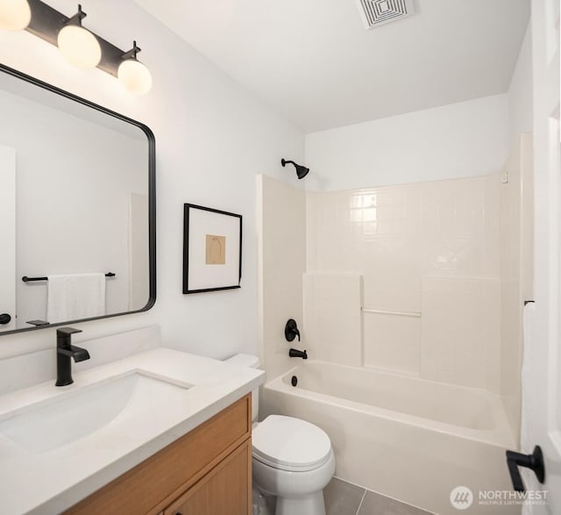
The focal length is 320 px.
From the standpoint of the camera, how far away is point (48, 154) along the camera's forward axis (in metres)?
1.11

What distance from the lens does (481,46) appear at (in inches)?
68.1

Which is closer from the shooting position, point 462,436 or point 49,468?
point 49,468

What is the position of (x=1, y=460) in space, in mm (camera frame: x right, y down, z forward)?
(-588, 426, 667)

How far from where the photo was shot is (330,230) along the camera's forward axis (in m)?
2.87

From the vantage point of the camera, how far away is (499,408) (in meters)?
2.01

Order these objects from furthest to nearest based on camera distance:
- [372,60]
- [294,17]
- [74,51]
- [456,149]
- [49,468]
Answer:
[456,149] > [372,60] > [294,17] > [74,51] > [49,468]

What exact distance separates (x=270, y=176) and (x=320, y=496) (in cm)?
199

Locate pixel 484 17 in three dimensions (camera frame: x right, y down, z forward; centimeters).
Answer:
(97, -115, 151)

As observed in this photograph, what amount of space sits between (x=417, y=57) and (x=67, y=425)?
2.38 meters

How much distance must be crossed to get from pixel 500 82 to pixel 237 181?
1861 mm

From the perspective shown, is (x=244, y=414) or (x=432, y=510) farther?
(x=432, y=510)

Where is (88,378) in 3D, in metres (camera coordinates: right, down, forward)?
(-0.68, 0.43, 1.12)

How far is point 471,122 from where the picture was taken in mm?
2348

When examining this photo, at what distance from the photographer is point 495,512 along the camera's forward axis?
161cm

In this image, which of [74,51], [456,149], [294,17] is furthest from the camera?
[456,149]

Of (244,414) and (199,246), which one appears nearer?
(244,414)

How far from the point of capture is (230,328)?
6.59 feet

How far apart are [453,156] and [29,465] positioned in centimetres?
280

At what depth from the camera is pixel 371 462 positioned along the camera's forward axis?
6.23ft

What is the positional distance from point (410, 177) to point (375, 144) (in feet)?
1.38

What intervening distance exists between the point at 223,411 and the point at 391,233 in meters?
2.05

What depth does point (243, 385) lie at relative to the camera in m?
1.07
